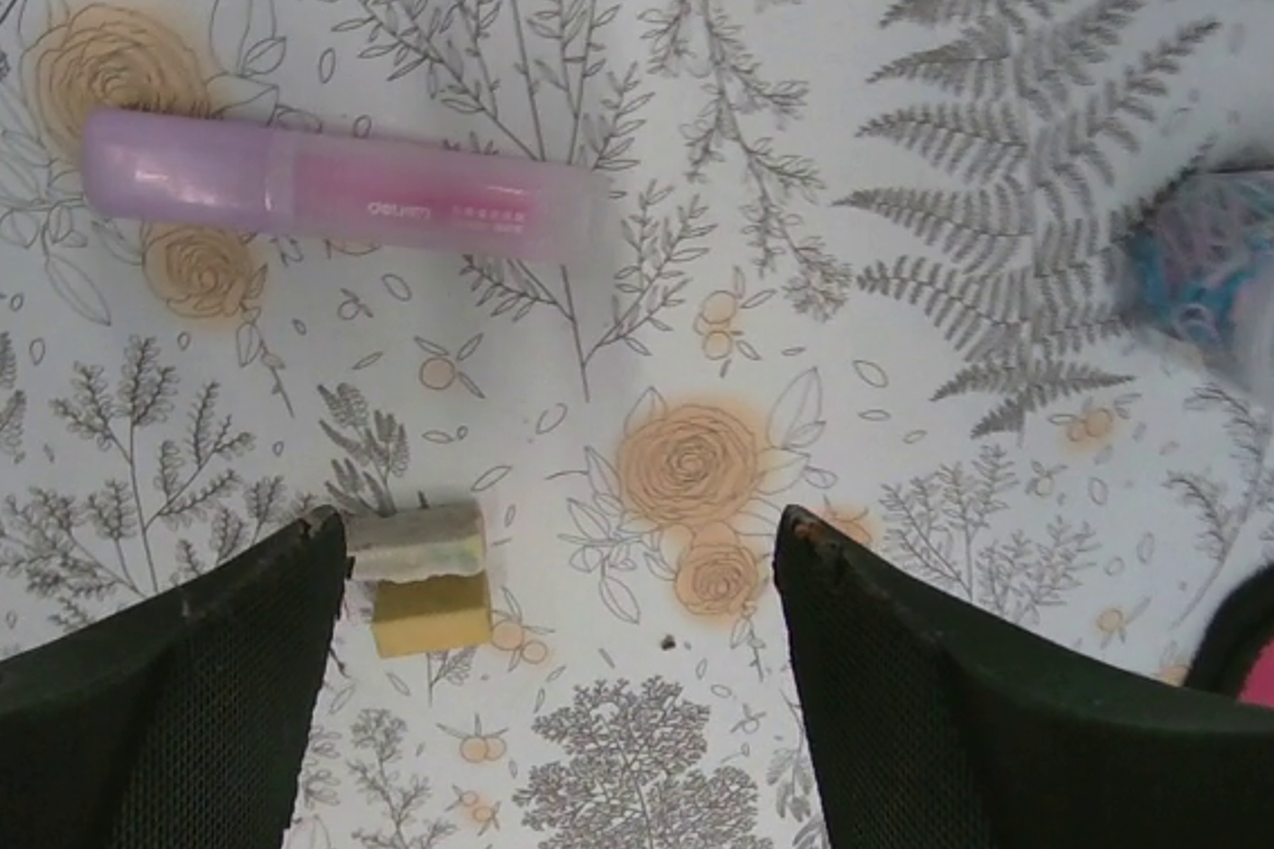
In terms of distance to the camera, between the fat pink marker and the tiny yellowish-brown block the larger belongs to the tiny yellowish-brown block.
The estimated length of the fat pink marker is 11.4 centimetres.
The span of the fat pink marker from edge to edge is 2.3 centimetres.
